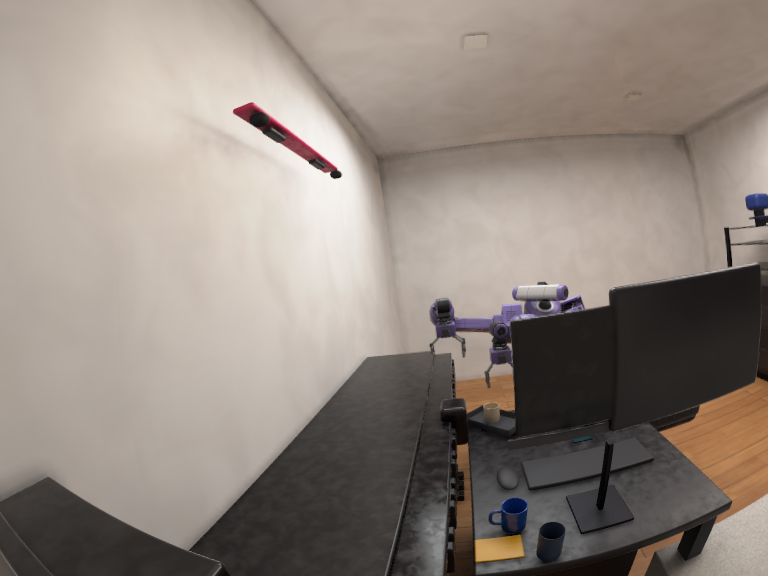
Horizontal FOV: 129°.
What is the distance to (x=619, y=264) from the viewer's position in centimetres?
372.8

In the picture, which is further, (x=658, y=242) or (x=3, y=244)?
(x=658, y=242)

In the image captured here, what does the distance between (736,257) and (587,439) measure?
4.27 metres

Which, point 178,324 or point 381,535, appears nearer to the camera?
point 381,535

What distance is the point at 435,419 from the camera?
134.2 cm

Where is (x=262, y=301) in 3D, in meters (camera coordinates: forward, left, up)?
(1.237, 0.461, -0.051)

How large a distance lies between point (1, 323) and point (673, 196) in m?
5.84

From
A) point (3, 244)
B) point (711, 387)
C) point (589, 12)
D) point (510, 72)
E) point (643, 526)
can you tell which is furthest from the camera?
point (510, 72)

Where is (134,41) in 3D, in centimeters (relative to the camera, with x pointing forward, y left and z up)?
(58.4, 69.1, 68.3)

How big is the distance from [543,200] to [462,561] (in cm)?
391.8

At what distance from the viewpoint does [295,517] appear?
771 mm

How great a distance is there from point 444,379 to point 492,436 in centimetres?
53.6

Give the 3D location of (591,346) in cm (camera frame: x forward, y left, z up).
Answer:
(69.1, -48.8, -13.8)

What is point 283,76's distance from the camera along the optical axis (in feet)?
5.18

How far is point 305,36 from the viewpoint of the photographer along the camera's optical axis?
1.60 metres

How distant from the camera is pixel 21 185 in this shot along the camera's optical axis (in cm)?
35.0

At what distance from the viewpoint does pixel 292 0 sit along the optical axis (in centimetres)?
126.3

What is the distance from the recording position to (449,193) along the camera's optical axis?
4.09m

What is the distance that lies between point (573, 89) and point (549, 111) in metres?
0.53

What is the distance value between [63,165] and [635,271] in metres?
5.16

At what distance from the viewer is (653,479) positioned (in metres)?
0.72

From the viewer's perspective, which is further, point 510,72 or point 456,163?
point 456,163

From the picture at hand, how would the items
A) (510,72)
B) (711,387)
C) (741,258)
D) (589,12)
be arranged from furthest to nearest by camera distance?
(741,258) > (510,72) > (589,12) > (711,387)
